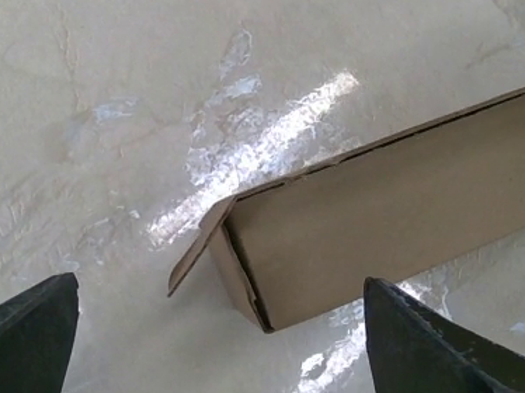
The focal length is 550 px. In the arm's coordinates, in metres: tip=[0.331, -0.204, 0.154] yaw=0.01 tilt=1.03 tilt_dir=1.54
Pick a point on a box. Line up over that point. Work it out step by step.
Box: at (438, 190)
Going straight down, the gripper lands at: (209, 295)
Error right in the picture ≈ 0.084 m
Error up in the picture ≈ 0.038 m
Picture right, in the arm's axes = (cos(yaw), sin(yaw)) = (cos(0.01), sin(0.01)) = (1.000, 0.010)
Picture up, in the arm's axes = (-sin(yaw), cos(yaw)) = (-0.010, 1.000)
Move = error right * picture right + error up * picture up = 0.084 * (1.000, 0.010) + 0.038 * (-0.010, 1.000) = (0.084, 0.039) m
Target = tip + move = (0.331, -0.204) + (0.084, 0.039) = (0.415, -0.165) m
Length of the move = sqrt(0.084^2 + 0.039^2) = 0.093 m
Lined up to begin with (within 0.02 m)? 0.093 >= 0.02, so no
